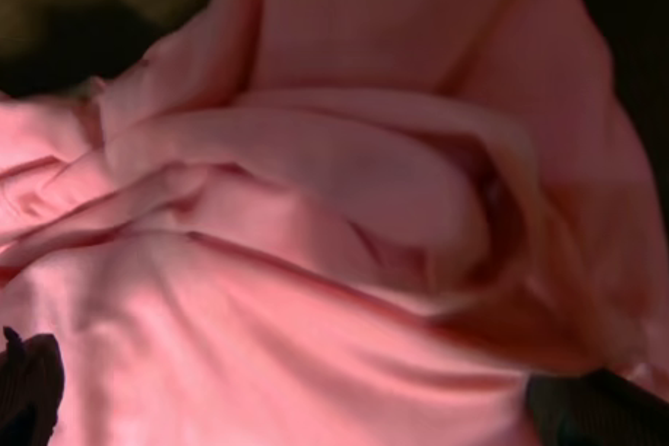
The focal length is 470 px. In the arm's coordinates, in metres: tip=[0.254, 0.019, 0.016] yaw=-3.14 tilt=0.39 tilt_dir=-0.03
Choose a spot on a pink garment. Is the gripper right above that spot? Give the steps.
Pink garment: at (315, 236)
Going straight down, the gripper lands at: (310, 349)
Gap right in the picture ≈ 0.000 m
Gap up in the picture ≈ 0.027 m
Picture right, in the arm's axes = (cos(yaw), sin(yaw)) = (cos(-3.14), sin(-3.14)) = (-1.000, -0.002)
Picture up, in the arm's axes = (-sin(yaw), cos(yaw)) = (0.002, -1.000)
Move = gap right × picture right + gap up × picture up = 0.000 × (-1.000, -0.002) + 0.027 × (0.002, -1.000) = (0.000, -0.027) m
Goal = tip + move = (0.254, 0.019) + (0.000, -0.027) = (0.254, -0.008) m
Distance to move = √(0.000² + (-0.027)²) = 0.027 m
Lined up (within 0.02 m)? 0.027 ≥ 0.02, so no
